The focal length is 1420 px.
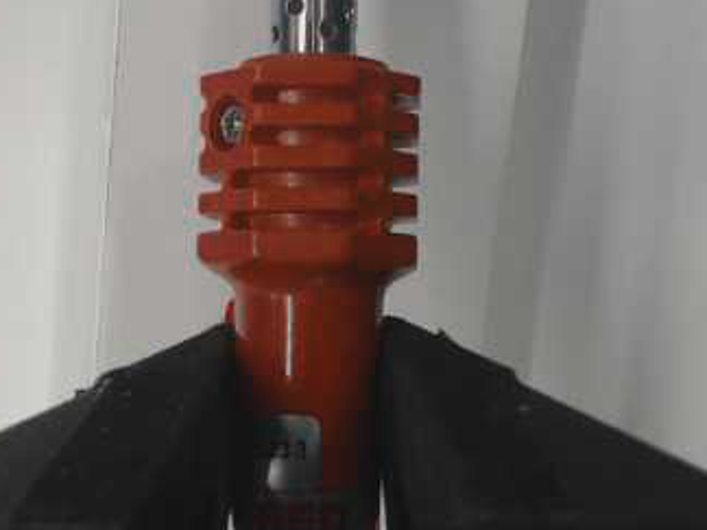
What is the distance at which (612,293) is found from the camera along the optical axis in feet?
0.742

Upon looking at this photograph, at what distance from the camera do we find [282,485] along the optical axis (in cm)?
14.8

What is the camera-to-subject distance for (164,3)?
19.9cm

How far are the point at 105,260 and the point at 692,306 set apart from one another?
9.4cm

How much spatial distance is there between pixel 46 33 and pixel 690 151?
100 mm

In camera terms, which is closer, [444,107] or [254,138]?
[254,138]

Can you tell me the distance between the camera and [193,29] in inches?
7.88

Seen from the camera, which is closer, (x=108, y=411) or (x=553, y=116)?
(x=108, y=411)

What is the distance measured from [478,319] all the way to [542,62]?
40 mm

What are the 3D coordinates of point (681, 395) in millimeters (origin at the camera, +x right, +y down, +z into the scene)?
(53, 21, 232)

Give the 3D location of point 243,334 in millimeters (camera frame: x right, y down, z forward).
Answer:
(-12, 8, 152)

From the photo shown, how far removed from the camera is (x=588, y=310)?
22.6cm

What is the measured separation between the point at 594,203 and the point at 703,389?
0.037m

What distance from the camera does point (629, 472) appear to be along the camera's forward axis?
97 mm

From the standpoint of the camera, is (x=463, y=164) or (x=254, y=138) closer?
(x=254, y=138)

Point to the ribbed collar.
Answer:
[306,173]

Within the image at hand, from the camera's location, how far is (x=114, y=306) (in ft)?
0.678

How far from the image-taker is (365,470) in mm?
151
